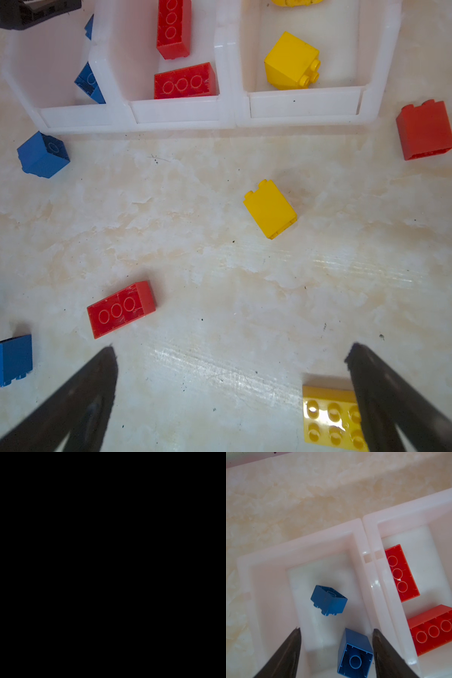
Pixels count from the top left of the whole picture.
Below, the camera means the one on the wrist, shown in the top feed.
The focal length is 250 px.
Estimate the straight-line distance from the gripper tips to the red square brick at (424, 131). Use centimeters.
23.0 centimeters
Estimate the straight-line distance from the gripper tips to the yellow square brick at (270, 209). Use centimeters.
14.2 centimeters
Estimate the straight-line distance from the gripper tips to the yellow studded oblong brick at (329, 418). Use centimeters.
16.4 centimeters
